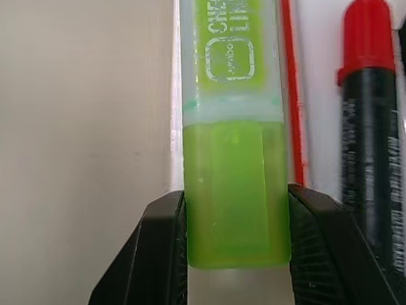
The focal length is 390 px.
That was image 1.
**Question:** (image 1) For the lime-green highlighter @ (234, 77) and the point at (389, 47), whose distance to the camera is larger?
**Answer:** Farther: the point at (389, 47)

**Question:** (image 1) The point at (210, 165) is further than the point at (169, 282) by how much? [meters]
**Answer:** 0.027 m behind.

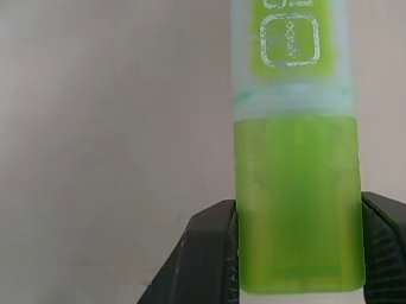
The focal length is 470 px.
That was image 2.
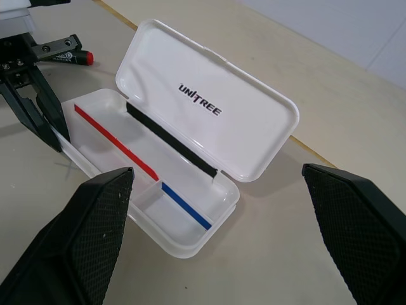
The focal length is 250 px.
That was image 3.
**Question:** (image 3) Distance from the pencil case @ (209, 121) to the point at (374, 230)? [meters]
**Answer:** They're about 0.204 m apart.

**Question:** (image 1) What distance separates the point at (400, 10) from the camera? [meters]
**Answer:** I'd say 0.156 m.

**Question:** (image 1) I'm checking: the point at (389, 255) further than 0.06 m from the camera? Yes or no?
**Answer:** Yes.

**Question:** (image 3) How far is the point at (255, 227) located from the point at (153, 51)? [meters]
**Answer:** Approximately 0.213 m.

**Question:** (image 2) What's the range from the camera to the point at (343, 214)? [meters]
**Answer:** Looks like 0.083 m.

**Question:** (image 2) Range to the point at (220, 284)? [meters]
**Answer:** It's roughly 0.066 m from the lens.

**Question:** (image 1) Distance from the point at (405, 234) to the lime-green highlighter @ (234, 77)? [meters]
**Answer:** That's roughly 0.084 m.

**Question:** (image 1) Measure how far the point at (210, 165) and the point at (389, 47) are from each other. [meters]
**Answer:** I get 0.096 m.

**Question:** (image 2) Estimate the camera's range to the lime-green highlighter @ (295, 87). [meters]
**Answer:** 0.086 m, roughly.

